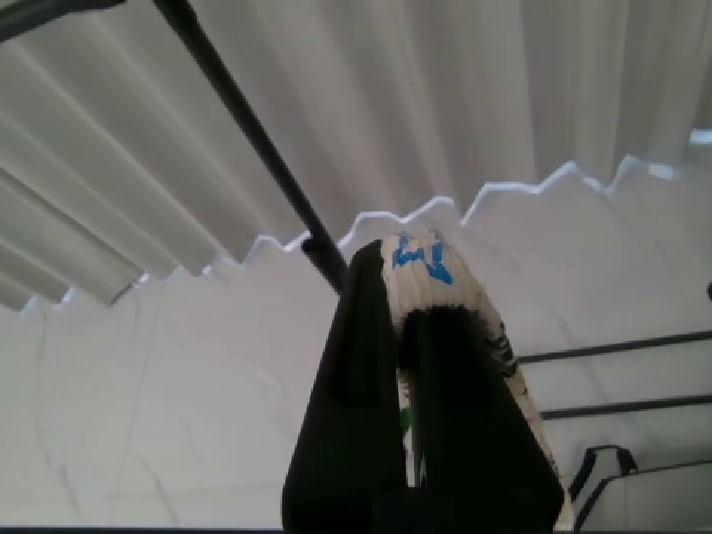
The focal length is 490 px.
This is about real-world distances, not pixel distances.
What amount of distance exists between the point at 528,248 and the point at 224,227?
0.947 m

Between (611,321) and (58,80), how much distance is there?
4.683 feet

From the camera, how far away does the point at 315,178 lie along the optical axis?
4.662 feet

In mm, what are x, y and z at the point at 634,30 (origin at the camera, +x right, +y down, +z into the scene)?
(589, -502, 1018)

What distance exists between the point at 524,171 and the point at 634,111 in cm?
31.0

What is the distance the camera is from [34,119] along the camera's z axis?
1.170 m

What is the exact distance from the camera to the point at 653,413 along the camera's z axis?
1.059 m

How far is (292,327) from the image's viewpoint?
4.865ft

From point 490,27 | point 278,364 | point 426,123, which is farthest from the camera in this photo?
point 278,364

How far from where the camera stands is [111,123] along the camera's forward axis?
119.4 centimetres

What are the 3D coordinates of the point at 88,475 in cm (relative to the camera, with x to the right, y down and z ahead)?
(-81.5, 63.6, 143.9)

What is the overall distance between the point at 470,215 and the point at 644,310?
53.6 centimetres

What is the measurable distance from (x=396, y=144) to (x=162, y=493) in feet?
3.854

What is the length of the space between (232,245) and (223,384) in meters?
0.467

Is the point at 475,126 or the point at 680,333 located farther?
the point at 475,126

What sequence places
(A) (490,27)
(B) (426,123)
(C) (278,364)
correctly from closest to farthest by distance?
(A) (490,27), (B) (426,123), (C) (278,364)

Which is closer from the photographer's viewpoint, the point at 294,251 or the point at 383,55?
the point at 383,55

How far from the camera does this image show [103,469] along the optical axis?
143.5 centimetres

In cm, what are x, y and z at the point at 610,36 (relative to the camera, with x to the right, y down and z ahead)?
(54.5, -49.5, 103.0)

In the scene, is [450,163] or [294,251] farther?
[294,251]

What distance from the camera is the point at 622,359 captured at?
1.136 m

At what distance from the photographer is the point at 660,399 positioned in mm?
1066

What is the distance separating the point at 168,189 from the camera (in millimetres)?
1393
